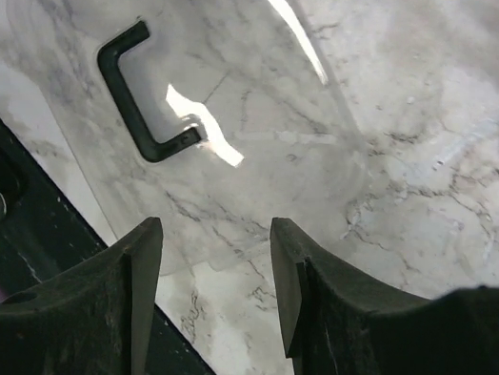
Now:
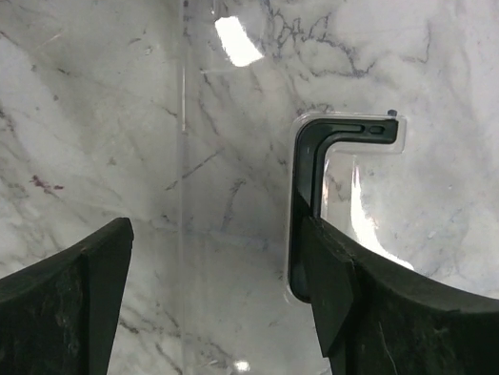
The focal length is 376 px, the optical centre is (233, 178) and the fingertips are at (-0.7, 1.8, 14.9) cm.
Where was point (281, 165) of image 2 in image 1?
[273, 72]
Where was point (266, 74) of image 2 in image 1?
[248, 9]
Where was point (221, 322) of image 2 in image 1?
[255, 203]
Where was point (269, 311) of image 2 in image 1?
[290, 188]
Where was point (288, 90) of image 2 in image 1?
[265, 15]
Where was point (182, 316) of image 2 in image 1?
[227, 203]
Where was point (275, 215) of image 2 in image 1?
[277, 110]
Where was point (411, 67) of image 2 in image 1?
out of view
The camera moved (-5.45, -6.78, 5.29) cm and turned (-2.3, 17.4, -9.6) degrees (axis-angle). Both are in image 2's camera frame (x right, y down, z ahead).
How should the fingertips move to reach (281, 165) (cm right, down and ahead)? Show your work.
In image 1: (273, 72)
Lens distortion: small
With the camera's turn undone = (273, 72) rotated by (2.3, -17.4, 9.6) degrees = (177, 53)
Disparity in y = 53 - 165 = -112 px
Pixels from centre = 53 - 178 = -125 px
Depth = (focal length · move down - pixels from centre · move ahead) / disparity = (376 · (-6.78) - (-125) · 5.29) / (-112) = (-2549.28 - (-661.25)) / (-112) = -1888.03 / (-112) = 16.9 cm
Right of the camera = (x - centre x) · depth / focal length = (281 - 233) · 16.9 / 376 = 2.2 cm
Down from the camera = (y - centre y) · depth / focal length = (165 - 178) · 16.9 / 376 = -0.6 cm
From the fingertips = (right, down, depth) - fingertips = (2.2, -0.6, 16.9) - (-0.7, 1.8, 14.9) = (2.9, -2.4, 2.0) cm
Would closing now pinch that exact spot? no
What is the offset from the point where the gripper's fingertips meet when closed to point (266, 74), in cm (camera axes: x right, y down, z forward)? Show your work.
In image 1: (248, 9)
Lens distortion: small
With the camera's turn undone = (248, 9) rotated by (2.3, -17.4, 9.6) degrees = (162, -18)
Disparity in x = 162 - 266 = -104 px
Pixels from centre = 162 - 233 = -71 px
Depth = (focal length · move right - pixels from centre · move ahead) / disparity = (376 · (-5.45) - (-71) · 5.29) / (-104) = (-2049.2 - (-375.59)) / (-104) = -1673.61 / (-104) = 16.1 cm
Right of the camera = (x - centre x) · depth / focal length = (266 - 233) · 16.1 / 376 = 1.4 cm
Down from the camera = (y - centre y) · depth / focal length = (74 - 178) · 16.1 / 376 = -4.5 cm
From the fingertips = (right, down, depth) - fingertips = (1.4, -4.5, 16.1) - (-0.7, 1.8, 14.9) = (2.1, -6.3, 1.2) cm
Would closing now pinch that exact spot? no
